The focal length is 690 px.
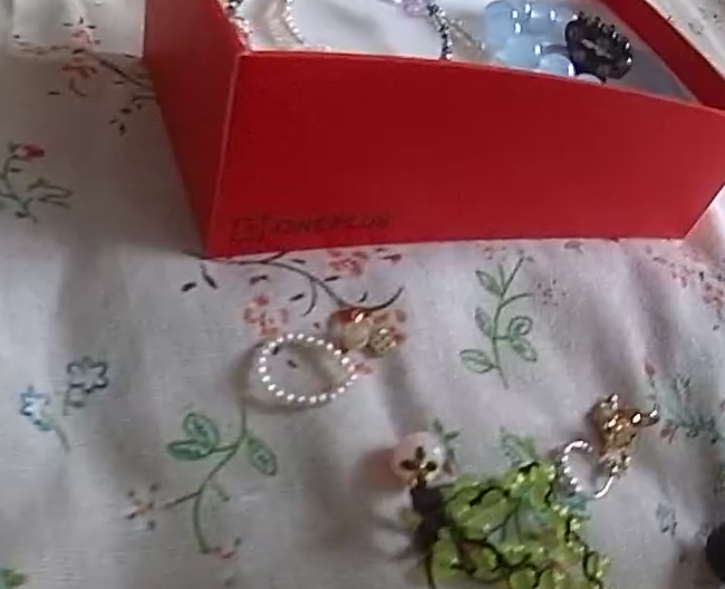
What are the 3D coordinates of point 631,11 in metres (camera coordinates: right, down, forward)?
(0.111, -0.112, 0.240)

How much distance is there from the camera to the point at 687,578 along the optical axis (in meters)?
0.154

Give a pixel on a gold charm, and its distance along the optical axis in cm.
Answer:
[621,424], 17.6 cm

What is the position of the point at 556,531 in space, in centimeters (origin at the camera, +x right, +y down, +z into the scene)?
(4.7, 5.1, 14.8)

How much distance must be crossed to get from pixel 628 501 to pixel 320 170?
11.1 cm

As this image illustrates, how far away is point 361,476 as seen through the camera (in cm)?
14.2

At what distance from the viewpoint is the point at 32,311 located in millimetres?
136

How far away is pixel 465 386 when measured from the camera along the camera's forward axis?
0.166 m

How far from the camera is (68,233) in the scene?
0.152m

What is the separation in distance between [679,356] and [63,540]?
17.9 centimetres

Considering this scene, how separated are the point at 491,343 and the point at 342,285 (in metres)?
0.041

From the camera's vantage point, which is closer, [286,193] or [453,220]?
[286,193]

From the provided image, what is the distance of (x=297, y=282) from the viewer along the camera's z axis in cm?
16.5

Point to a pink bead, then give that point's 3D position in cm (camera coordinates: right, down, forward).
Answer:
(409, 459), at (1.1, 3.5, 14.8)

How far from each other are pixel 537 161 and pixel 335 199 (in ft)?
0.185

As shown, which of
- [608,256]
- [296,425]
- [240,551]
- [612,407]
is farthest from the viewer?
[608,256]

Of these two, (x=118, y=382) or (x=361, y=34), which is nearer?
(x=118, y=382)

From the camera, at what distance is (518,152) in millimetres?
170

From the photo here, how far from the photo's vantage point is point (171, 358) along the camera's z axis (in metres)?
0.143
